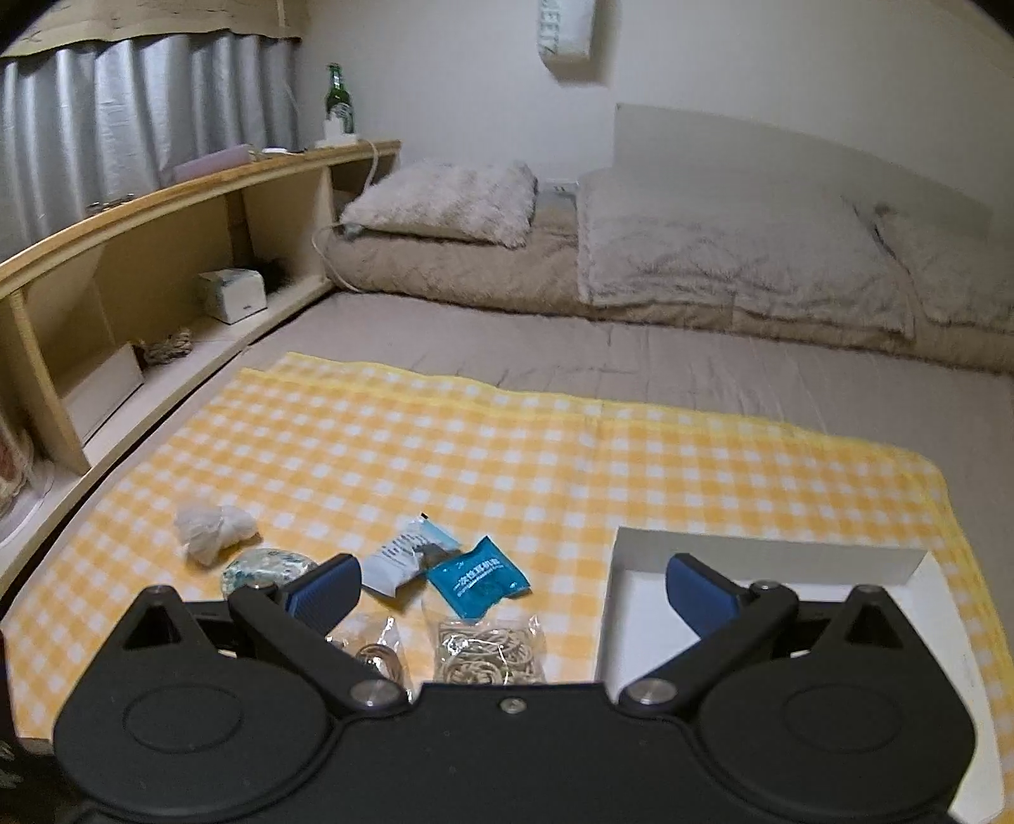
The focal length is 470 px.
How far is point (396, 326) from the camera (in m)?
0.80
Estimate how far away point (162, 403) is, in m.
0.54
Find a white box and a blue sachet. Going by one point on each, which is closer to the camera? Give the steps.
White box: at (234, 293), depth ≈ 73.4 cm
Blue sachet: at (480, 576), depth ≈ 37.7 cm
Depths: 37.7 < 73.4
Answer: blue sachet
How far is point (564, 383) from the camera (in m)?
0.65
